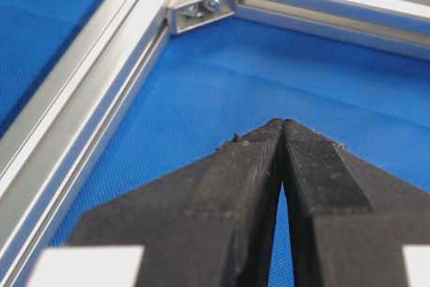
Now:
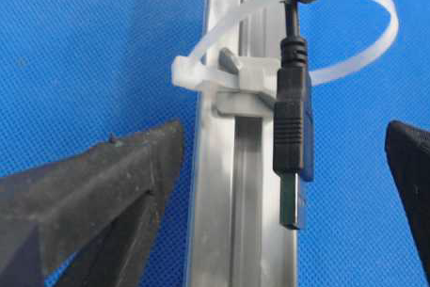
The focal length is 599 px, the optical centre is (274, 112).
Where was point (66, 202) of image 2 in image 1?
on the gripper
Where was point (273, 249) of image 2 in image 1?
out of view
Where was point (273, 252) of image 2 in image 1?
out of view
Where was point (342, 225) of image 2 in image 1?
out of view
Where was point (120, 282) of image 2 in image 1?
on the gripper
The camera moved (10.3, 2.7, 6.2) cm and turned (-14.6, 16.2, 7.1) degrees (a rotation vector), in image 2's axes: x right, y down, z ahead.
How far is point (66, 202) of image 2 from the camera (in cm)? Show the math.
Same point in image 1: it moves with the camera, so can't triangulate
Depth ≈ 8.6 cm
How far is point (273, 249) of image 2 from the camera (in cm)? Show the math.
Same point in image 1: out of view, so can't triangulate
Depth ≈ 17.4 cm
